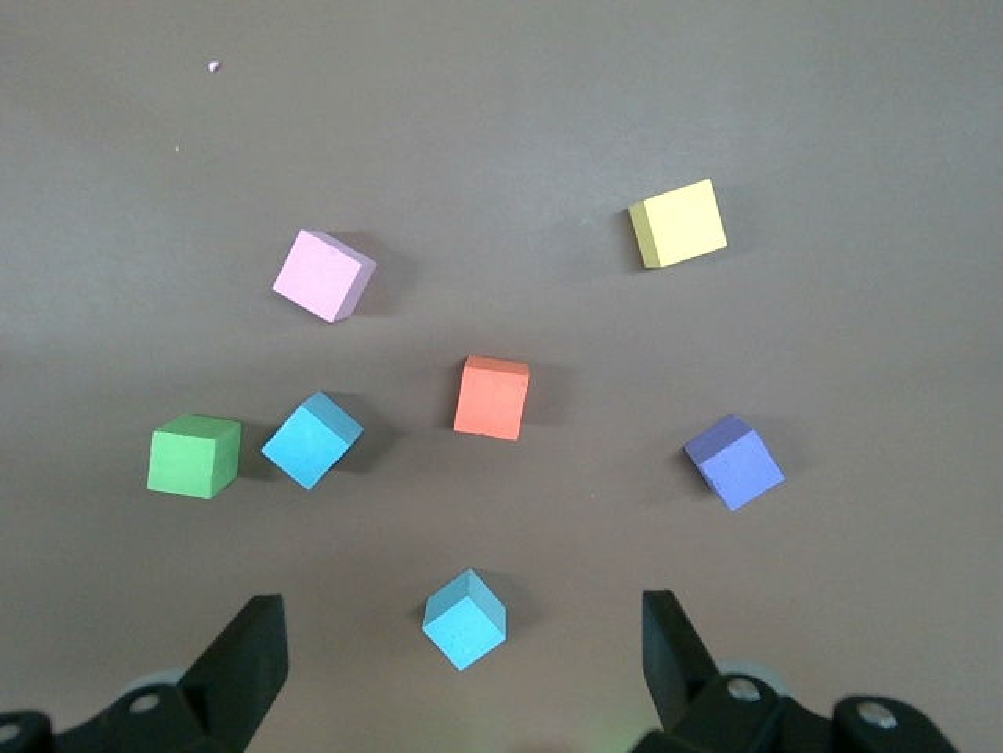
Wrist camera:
Q: If the box drawn around the orange block at (492,391) is expanded until it covers the pink block at (325,275) too, which vertical edge of the box stays where it was, the right or left one?
A: left B: right
A: B
Q: If the pink block at (325,275) stays put and the orange block at (492,391) is nudged so they touch, which way is the orange block at (492,391) nudged, left or right, as the camera sees it?
A: left B: right
A: A
Q: Stitching this image onto the left end of a panorama, would the green block at (196,447) sit nearer the stitch line than the far edge?
A: yes B: no
A: B
Q: When the green block at (196,447) is dragged toward the photo's centre, which side of it trails, right or left?
A: right B: left
A: B
